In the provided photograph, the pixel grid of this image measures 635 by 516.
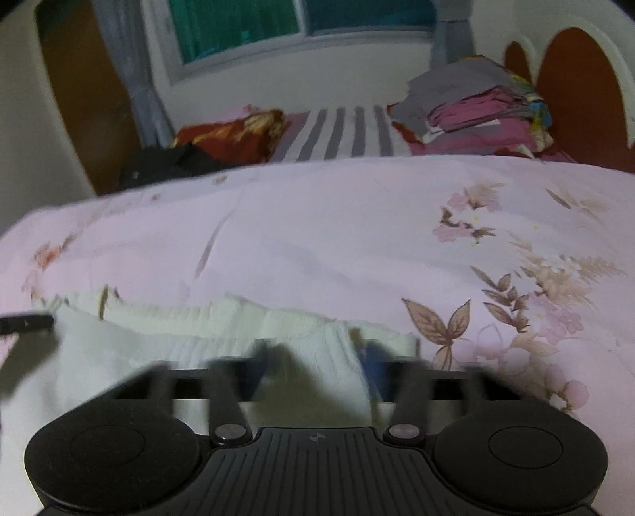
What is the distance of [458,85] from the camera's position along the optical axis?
936mm

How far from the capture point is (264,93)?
1525mm

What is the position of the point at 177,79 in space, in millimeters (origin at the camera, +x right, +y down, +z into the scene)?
(-889, -1268, 1456)

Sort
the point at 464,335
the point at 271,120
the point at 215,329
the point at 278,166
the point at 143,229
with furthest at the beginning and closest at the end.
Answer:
the point at 271,120, the point at 278,166, the point at 143,229, the point at 215,329, the point at 464,335

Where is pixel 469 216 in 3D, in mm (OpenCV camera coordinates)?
(144, -55, 245)

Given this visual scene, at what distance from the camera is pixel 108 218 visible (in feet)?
1.213

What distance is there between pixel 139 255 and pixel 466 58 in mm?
1599

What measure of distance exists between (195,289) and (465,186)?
283 mm

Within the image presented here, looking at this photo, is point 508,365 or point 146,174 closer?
point 508,365

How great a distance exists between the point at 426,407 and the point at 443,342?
12.1 cm

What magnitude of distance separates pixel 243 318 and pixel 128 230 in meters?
0.250

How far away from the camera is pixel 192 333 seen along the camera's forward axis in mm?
200

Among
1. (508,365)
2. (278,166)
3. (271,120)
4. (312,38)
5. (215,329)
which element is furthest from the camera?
(312,38)

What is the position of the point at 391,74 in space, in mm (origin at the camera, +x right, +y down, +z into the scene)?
(430, -1139, 1358)

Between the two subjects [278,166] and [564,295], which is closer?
[564,295]

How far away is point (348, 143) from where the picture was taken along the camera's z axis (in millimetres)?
1081

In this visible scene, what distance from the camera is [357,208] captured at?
27.6cm

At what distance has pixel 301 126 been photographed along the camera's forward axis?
1349 mm

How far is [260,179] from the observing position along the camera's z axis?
1.175 feet

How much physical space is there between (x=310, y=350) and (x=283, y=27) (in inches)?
72.68

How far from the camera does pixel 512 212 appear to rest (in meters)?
0.239

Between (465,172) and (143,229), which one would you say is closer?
(465,172)

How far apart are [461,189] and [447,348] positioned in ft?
0.597
